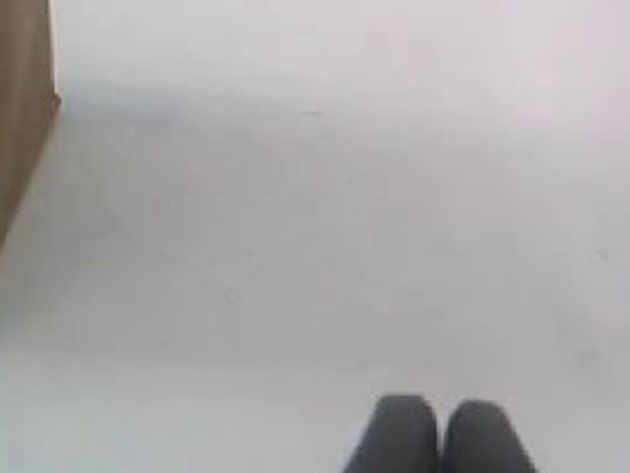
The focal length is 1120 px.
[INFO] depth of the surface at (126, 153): 0.47m
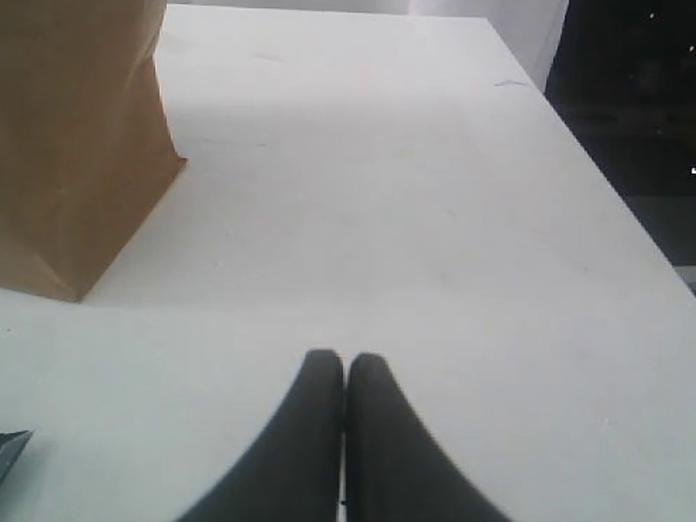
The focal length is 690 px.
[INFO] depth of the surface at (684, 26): 2.57m
